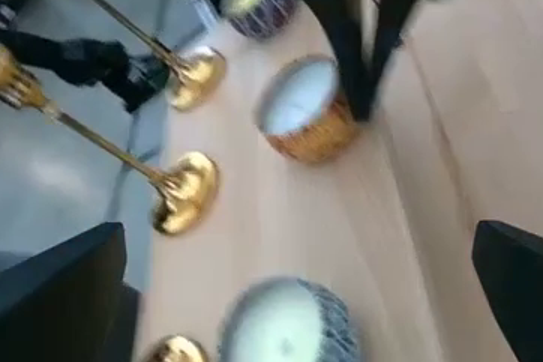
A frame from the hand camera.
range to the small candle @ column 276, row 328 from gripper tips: 0.113 meters
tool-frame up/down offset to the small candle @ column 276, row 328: 0.087 meters down
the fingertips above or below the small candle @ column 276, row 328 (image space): above
